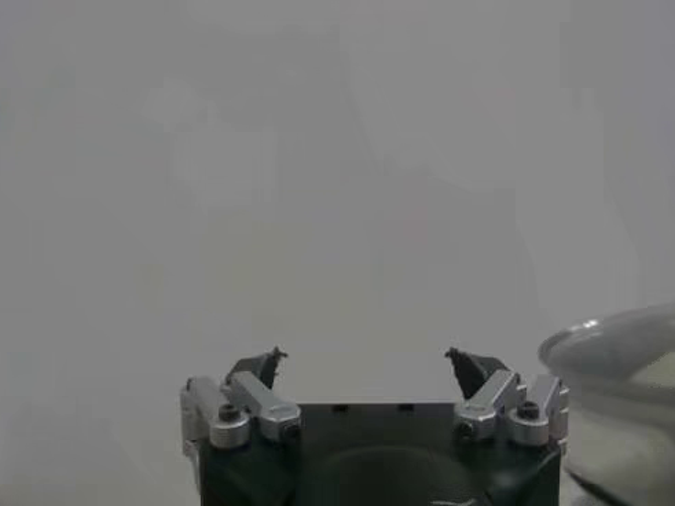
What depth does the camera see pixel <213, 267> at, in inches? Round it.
Around 20 in.

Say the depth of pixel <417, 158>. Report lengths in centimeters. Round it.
It's 52 cm away.

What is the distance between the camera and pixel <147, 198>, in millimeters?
498 mm from the camera.

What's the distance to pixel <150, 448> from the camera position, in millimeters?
Estimated at 509 mm.

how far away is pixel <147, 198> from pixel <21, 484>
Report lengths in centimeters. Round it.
Estimated: 35 cm.

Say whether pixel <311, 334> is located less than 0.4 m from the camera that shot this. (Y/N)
N.

